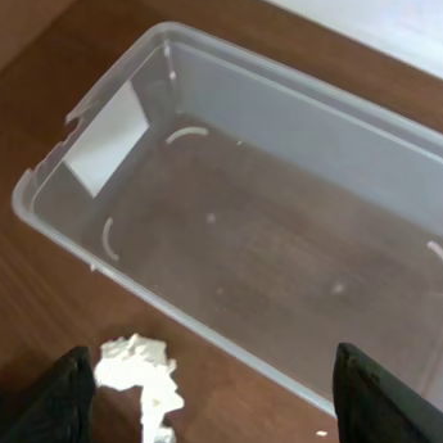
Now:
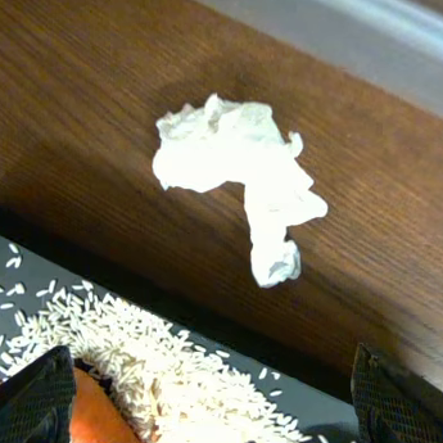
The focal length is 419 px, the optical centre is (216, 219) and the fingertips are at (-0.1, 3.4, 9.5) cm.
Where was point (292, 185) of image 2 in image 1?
[166, 388]
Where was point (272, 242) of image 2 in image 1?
[155, 423]
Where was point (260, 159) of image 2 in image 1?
[151, 372]
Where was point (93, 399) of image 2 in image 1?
out of view
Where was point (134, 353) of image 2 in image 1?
out of view
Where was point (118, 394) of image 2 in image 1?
out of view
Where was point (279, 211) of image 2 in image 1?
[159, 404]
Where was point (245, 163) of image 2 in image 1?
[144, 374]
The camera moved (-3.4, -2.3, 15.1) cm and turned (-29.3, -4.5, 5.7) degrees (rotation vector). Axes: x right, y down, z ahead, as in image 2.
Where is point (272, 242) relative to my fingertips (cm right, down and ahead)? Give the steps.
Same point in image 1: (155, 423)
Lens distortion: small
Without the rotation = (155, 423) rotated by (29.3, 4.5, -5.7) degrees = (202, 197)
Parallax in x = 202 - 272 = -70 px
Pixels from centre = 202 - 216 = -14 px
Depth = (focal length * move right - pixels from centre * move ahead) / parallax = (419 * (-3.4) - (-14) * 15.1) / (-70) = (-1424.6 - (-211.4)) / (-70) = -1213.2 / (-70) = 17.3 cm
Right of the camera = (x - centre x) * depth / focal length = (272 - 216) * 17.3 / 419 = 2.3 cm
Down from the camera = (y - centre y) * depth / focal length = (242 - 219) * 17.3 / 419 = 0.9 cm
Offset = (right, down, depth) - fingertips = (2.3, 0.9, 17.3) - (-0.1, 3.4, 9.5) = (2.4, -2.5, 7.8) cm
Between the fingers? no
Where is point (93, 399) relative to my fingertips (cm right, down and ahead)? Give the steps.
Same point in image 1: out of view, so can't triangulate
Depth ~ 19.0 cm
Right of the camera ~ -5.7 cm
Down from the camera ~ 8.3 cm
Offset = (right, down, depth) - fingertips = (-5.7, 8.3, 19.0) - (-0.1, 3.4, 9.5) = (-5.6, 4.9, 9.5) cm
Between the fingers? no
